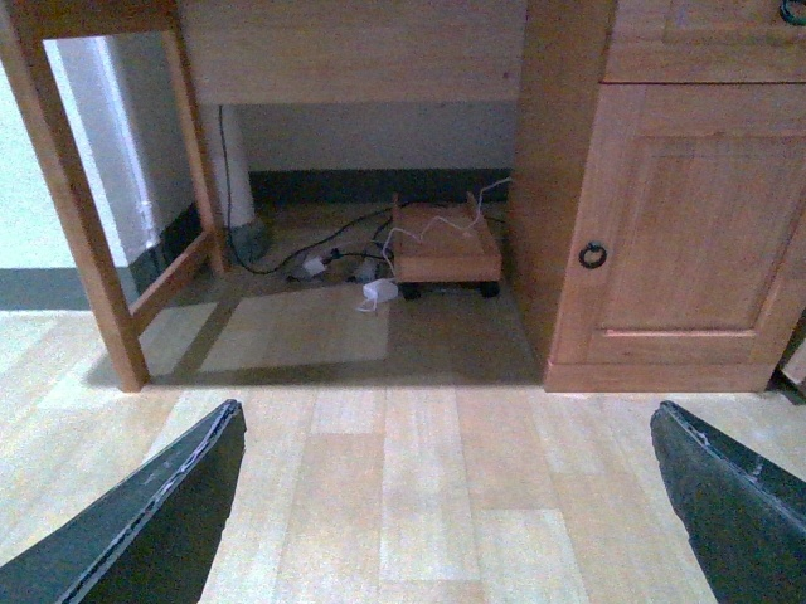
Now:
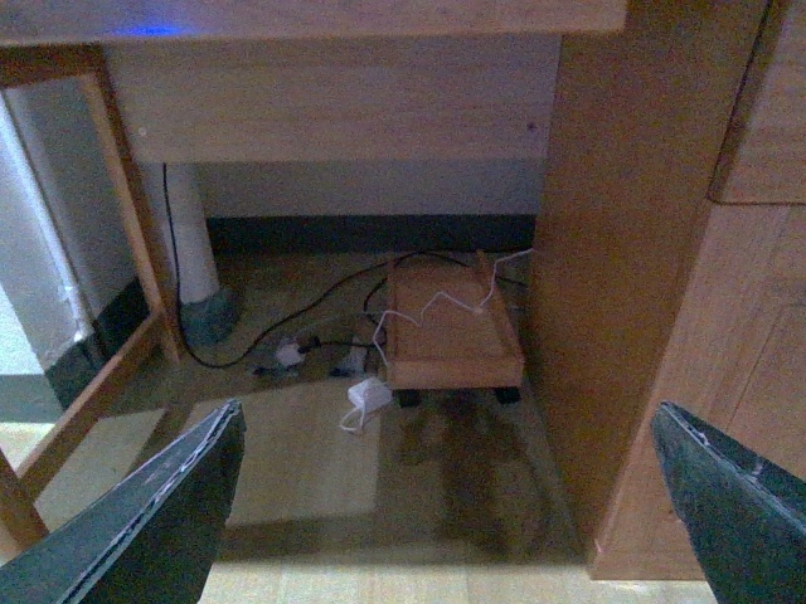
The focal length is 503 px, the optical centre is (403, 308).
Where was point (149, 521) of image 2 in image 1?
on the gripper
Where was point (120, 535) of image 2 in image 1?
on the gripper
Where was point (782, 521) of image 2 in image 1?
on the gripper
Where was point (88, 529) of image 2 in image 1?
on the gripper
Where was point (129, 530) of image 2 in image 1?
on the gripper
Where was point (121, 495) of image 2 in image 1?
on the gripper
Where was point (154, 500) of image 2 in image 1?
on the gripper
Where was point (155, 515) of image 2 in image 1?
on the gripper
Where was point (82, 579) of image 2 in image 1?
on the gripper
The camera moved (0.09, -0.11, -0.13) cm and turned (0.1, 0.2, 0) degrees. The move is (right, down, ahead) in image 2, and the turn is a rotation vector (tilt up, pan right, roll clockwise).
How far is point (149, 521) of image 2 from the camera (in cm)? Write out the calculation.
Match in image 1: it moves with the camera, so can't triangulate
Estimated depth: about 7.0 cm
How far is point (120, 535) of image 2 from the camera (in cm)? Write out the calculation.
Match in image 1: it moves with the camera, so can't triangulate
Estimated depth: about 6.5 cm
